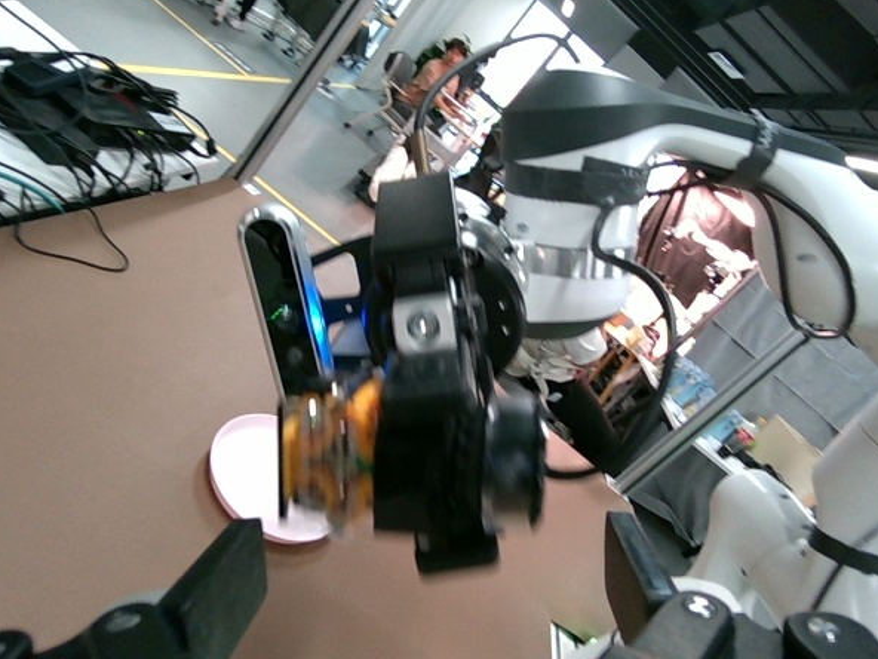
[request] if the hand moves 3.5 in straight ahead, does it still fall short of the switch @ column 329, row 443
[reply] Nope.
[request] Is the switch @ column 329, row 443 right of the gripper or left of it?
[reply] Left.
